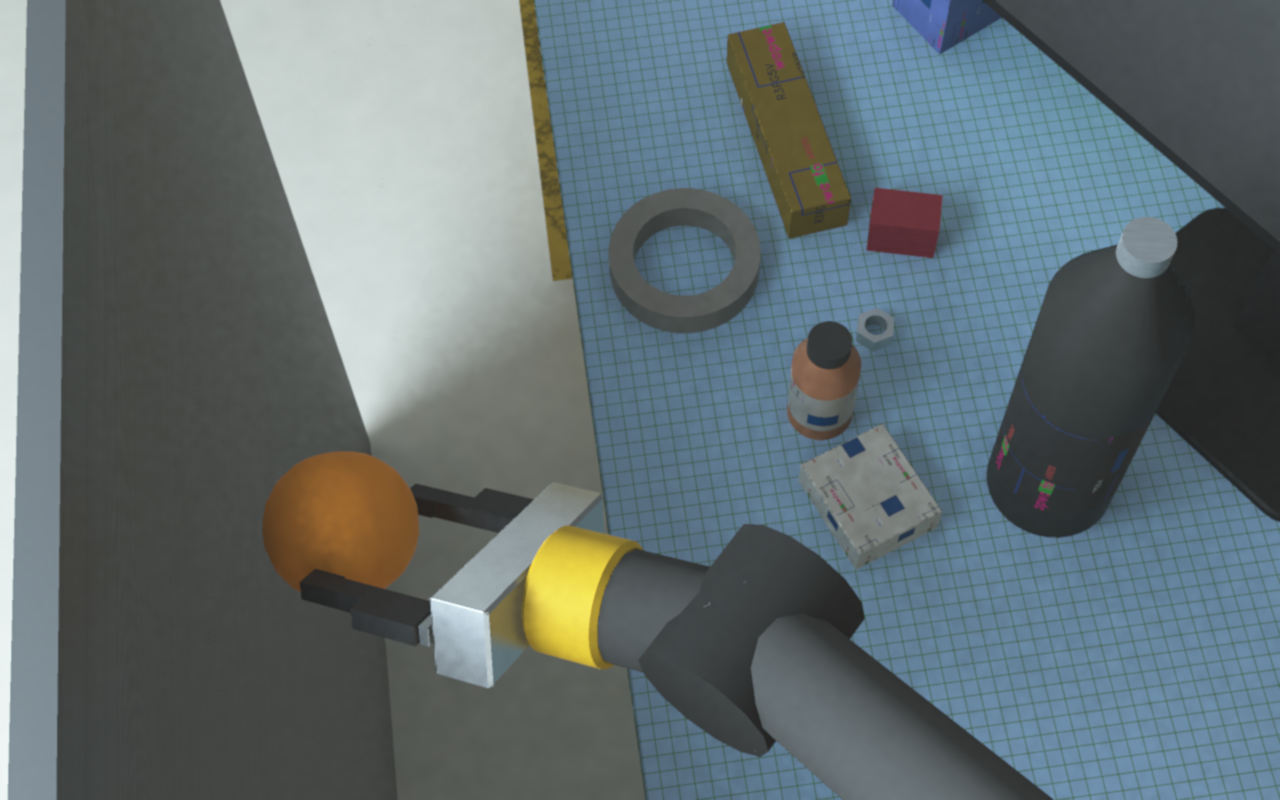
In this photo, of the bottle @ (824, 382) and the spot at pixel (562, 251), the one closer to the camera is the bottle @ (824, 382).
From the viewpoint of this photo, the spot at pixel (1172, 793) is 1.18 meters away.
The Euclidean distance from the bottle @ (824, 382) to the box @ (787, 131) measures 0.24 meters.
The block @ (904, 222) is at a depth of 1.34 meters.
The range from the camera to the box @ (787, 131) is 1.38 meters.
